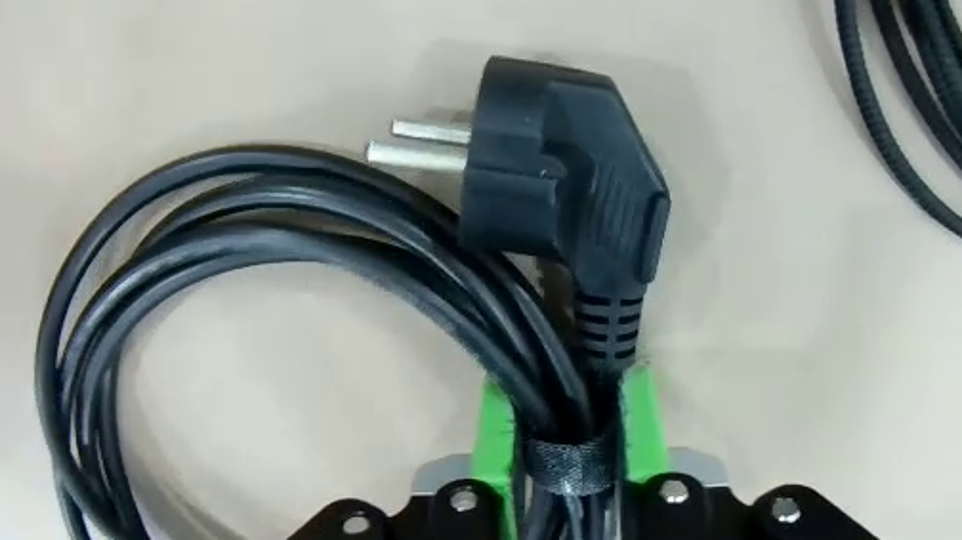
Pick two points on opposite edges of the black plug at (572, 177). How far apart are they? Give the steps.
Actual size ≈ 3.4 cm
Edge pixels: (501, 251), (631, 116)
Size in pixels = √((631 - 501)² + (251 - 116)²) = 187 px
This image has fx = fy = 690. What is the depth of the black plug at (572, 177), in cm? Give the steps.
Distance = focal length · actual size / size in pixels = 690 · 3.4 / 187 = 12.5 cm
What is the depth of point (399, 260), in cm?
13.4
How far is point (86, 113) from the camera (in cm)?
13.6
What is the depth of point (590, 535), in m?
0.15
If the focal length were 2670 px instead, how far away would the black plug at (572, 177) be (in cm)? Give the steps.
Distance = focal length · actual size / size in pixels = 2670 · 3.4 / 187 = 48.5 cm
